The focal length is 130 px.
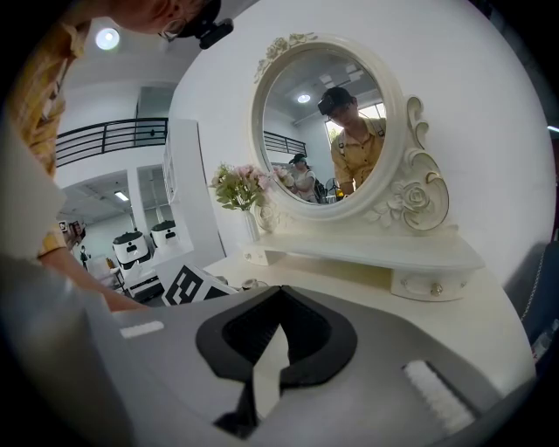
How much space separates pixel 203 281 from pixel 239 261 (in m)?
0.461

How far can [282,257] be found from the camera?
1.691 feet

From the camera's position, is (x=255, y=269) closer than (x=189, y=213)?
Yes

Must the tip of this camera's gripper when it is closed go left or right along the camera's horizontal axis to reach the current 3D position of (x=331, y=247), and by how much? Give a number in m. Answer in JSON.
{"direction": "right", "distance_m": 0.135}

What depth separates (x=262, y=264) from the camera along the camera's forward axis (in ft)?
1.584

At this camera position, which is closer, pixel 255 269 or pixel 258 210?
pixel 255 269

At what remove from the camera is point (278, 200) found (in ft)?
1.601

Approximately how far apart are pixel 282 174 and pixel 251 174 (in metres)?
0.121

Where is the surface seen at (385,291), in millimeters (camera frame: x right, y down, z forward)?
(229, 152, 226)

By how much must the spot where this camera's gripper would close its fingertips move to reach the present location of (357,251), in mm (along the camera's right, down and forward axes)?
(176, 13, 158)

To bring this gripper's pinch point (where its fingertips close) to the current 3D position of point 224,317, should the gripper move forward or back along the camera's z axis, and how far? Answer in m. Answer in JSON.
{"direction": "back", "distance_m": 0.046}

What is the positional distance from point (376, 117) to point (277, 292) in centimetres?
41.6

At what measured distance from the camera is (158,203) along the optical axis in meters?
3.352

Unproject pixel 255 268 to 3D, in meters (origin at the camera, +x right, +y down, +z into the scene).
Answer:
(-0.098, 0.176, 0.480)

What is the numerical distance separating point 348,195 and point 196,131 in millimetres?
1309

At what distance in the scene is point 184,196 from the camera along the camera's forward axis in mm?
878

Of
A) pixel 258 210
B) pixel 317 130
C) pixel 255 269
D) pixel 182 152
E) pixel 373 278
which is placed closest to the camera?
pixel 373 278

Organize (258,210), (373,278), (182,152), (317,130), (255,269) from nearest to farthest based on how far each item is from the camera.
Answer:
(373,278)
(317,130)
(255,269)
(258,210)
(182,152)

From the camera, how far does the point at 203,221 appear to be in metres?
0.992

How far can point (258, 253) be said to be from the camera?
0.475 m

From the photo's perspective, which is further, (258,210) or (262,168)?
(258,210)

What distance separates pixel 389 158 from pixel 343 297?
33.0cm

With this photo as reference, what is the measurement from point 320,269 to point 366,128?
1.359 ft

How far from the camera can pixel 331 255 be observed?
286 millimetres

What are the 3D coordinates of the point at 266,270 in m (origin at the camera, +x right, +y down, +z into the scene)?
(-0.051, 0.171, 0.451)

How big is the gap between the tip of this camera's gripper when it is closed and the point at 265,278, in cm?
33.0

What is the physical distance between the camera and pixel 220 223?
3.353 ft
